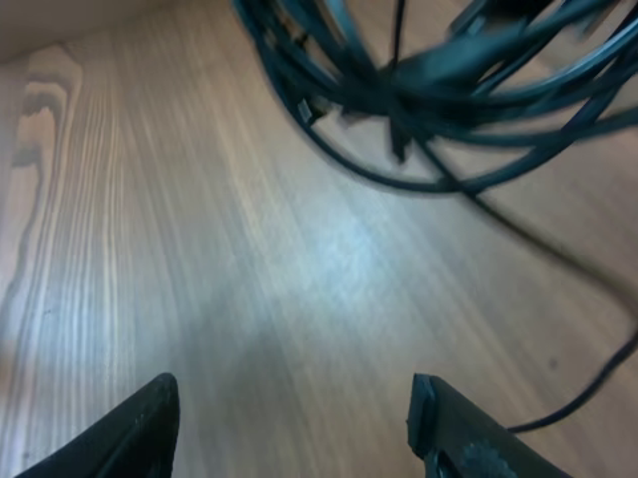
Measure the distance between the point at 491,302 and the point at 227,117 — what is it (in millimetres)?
374

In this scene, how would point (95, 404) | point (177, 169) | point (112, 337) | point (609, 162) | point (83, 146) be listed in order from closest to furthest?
point (95, 404), point (112, 337), point (609, 162), point (177, 169), point (83, 146)

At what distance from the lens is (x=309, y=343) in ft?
1.13

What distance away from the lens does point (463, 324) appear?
0.33 m

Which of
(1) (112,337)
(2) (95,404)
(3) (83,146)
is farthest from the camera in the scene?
(3) (83,146)

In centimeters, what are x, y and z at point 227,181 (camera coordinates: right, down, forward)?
(-10.0, -6.3, 46.7)

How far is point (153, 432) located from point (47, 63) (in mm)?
834

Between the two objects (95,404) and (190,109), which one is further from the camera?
(190,109)

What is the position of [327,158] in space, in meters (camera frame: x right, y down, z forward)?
(0.009, -0.086, 0.465)

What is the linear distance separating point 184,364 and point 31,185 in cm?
34.6

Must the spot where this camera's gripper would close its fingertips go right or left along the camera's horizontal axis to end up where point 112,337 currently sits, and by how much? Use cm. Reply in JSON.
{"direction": "left", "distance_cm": 17.9}

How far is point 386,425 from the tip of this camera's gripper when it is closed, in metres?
0.23

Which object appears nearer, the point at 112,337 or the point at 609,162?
the point at 112,337

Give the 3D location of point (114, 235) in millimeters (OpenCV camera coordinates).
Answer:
(-216, -4, 445)

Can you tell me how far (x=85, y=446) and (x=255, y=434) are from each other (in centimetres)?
27.1

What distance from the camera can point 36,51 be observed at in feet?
2.42

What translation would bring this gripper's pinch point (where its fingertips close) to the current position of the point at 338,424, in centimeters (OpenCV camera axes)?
(1.7, 9.6, 20.9)

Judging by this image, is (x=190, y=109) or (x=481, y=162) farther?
(x=190, y=109)

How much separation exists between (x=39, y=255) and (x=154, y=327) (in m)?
0.18

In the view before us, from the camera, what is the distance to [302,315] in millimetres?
358

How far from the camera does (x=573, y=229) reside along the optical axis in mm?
368

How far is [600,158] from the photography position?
40.9 cm

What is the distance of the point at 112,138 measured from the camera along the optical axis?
21.58 inches

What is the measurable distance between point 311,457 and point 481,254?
21.0 centimetres

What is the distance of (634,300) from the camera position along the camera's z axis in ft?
1.07

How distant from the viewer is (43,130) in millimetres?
587

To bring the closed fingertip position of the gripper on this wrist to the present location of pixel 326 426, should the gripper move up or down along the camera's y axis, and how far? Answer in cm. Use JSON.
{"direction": "down", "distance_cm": 9.8}
